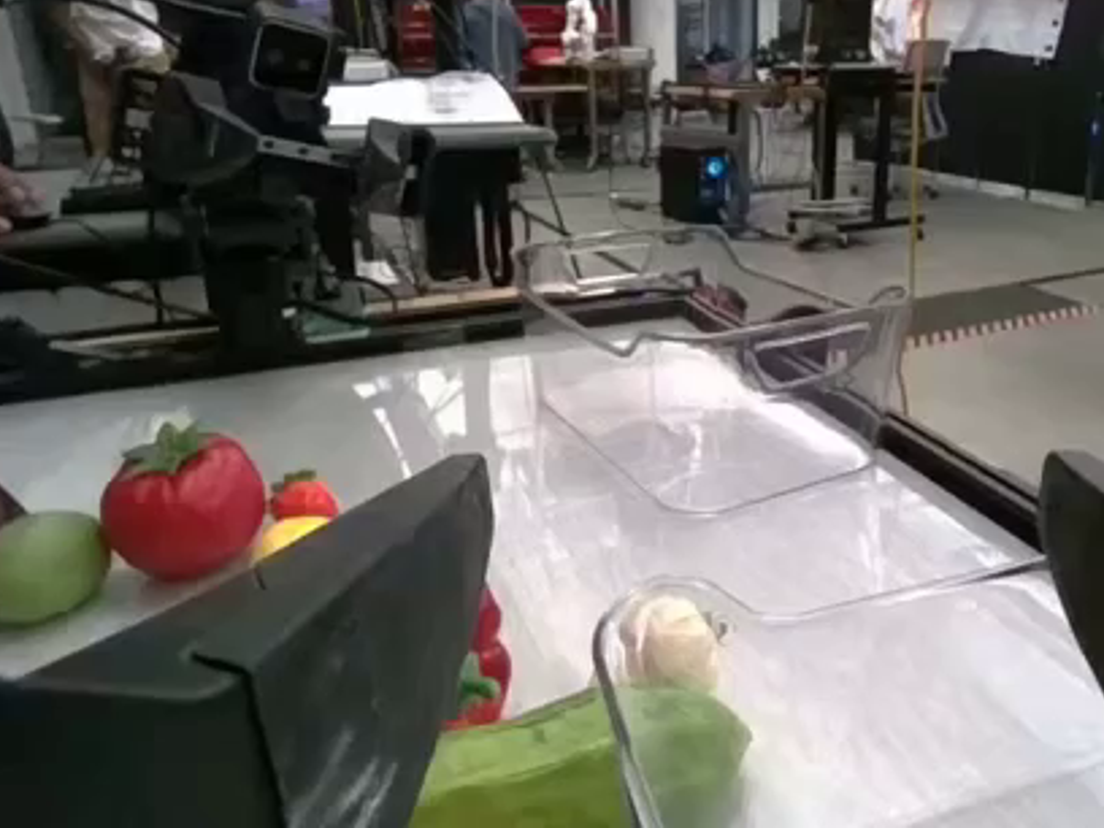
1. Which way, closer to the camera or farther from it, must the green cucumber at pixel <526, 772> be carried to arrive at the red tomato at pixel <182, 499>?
farther
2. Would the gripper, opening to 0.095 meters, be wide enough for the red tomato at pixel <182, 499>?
yes
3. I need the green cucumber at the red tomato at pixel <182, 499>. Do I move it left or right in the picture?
left
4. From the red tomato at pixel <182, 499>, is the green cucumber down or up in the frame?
down
